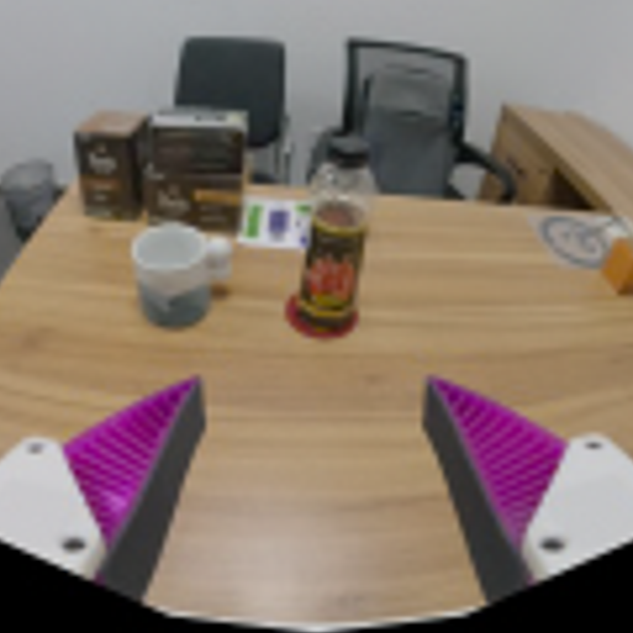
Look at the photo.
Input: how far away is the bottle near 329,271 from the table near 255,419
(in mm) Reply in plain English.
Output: Measured point to point, the table near 255,419 and the bottle near 329,271 are 175 mm apart.
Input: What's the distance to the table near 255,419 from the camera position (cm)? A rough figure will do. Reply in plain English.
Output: The estimated depth of the table near 255,419 from the camera is 46 cm.
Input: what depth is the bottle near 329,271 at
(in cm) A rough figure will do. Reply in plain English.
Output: Looking through the camera, the bottle near 329,271 is about 50 cm away.
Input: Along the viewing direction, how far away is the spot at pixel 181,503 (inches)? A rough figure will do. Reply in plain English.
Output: Measured from the camera, the spot at pixel 181,503 is 15 in away.
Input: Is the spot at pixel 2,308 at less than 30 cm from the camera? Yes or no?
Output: no
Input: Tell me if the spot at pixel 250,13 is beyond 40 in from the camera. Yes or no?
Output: yes
